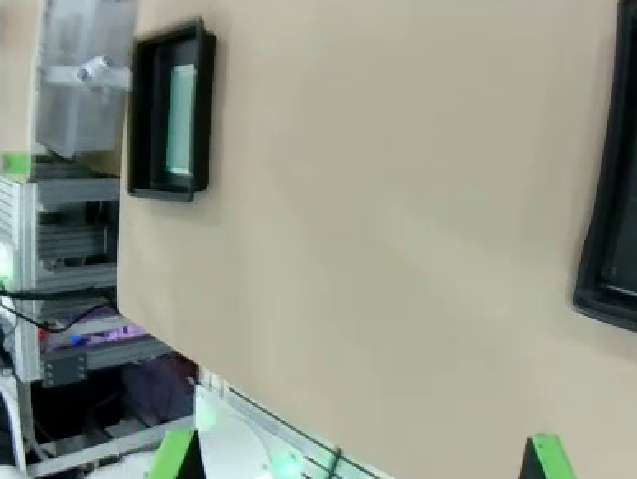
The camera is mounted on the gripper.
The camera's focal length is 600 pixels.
Input: Find the distance between the spot at (418, 371) and the camera.
A) 27.8 cm
B) 43.7 cm
Output: B
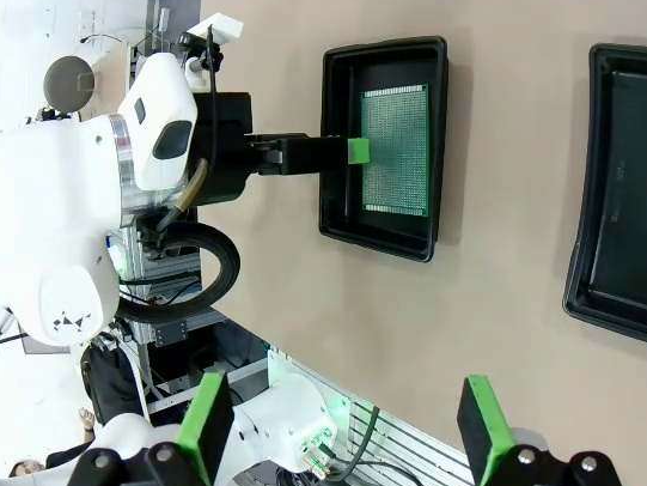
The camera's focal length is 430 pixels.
Input: Find the distance between the spot at (517, 310) and the camera.
A) 32.8 cm
B) 23.3 cm
C) 16.5 cm
Output: A
